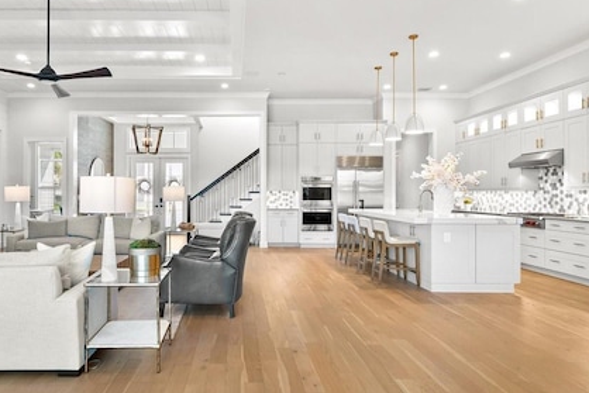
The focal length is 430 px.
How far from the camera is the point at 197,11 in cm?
520

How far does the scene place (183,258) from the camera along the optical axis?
408cm

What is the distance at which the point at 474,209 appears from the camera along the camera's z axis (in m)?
9.23

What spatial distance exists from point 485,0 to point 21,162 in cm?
862

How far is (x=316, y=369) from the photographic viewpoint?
295 cm

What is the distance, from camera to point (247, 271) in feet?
21.5

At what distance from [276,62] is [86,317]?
17.5ft

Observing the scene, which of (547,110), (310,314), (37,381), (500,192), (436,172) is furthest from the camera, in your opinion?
(500,192)

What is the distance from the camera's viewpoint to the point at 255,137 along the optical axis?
11937 mm

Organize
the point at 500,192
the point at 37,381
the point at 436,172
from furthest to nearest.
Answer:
the point at 500,192, the point at 436,172, the point at 37,381

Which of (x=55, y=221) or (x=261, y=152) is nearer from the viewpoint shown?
(x=55, y=221)

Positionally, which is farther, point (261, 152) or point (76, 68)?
point (261, 152)

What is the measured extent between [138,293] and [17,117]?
5.90m

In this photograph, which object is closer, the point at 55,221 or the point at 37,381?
the point at 37,381

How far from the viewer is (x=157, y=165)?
11.1 m

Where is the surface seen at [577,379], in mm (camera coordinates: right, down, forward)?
(1787, 1170, 2966)

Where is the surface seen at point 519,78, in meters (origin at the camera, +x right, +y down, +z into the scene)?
(3.91, -2.09, 7.97)

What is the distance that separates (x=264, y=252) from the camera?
27.9 ft

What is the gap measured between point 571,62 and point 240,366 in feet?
22.0

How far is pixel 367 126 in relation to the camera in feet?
31.3

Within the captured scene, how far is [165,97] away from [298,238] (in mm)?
4126

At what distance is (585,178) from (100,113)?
328 inches

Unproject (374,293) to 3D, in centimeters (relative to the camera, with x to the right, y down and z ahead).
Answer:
(92, 115, 524)
